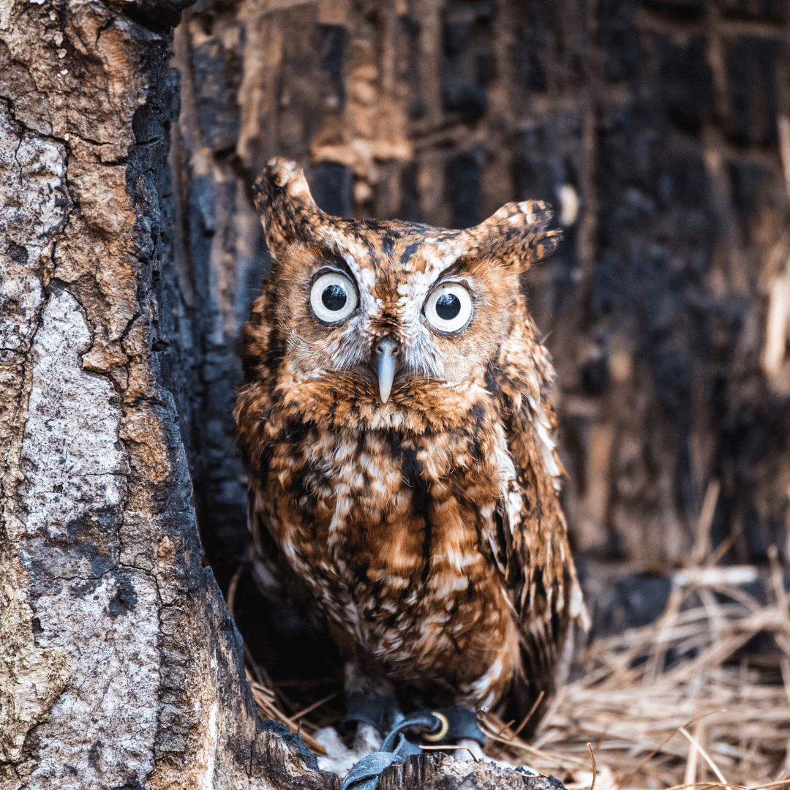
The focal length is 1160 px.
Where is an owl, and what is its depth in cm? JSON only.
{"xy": [408, 447], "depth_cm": 36.9}
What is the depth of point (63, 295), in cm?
33.0
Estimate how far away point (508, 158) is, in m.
0.518
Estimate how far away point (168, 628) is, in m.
0.329
